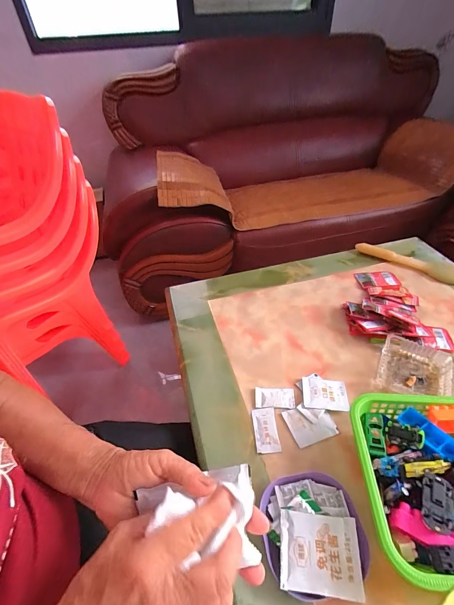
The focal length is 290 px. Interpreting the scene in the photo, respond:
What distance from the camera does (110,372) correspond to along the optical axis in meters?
1.245

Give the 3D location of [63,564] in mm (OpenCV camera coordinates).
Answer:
(-142, 228, 256)

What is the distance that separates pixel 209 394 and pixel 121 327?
2.933ft

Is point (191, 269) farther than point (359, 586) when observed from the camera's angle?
Yes

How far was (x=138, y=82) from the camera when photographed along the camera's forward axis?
137.6 centimetres

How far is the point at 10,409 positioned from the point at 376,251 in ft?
2.983

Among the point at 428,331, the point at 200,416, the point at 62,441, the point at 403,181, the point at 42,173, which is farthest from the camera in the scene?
the point at 403,181

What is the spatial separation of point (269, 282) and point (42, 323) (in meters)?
0.661

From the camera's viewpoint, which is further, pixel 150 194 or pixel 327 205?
pixel 327 205

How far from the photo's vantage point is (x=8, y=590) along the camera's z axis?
232mm

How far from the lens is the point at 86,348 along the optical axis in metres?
1.225

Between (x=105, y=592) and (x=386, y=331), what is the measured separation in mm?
615

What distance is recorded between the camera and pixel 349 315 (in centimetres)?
66.1

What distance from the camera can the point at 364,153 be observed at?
165.1cm

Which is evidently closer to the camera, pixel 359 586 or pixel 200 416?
pixel 359 586

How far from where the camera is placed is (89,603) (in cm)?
19.2

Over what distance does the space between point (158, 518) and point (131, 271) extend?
101.0 centimetres

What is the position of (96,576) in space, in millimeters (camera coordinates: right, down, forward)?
(-90, 188, 202)

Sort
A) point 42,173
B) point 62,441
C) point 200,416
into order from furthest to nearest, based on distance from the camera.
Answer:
point 42,173 → point 200,416 → point 62,441

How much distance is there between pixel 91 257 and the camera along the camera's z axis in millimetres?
862

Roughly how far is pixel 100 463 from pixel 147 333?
1.092 metres

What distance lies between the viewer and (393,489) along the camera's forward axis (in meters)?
0.370

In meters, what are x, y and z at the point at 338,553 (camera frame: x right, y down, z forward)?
(0.139, 0.314, 0.368)
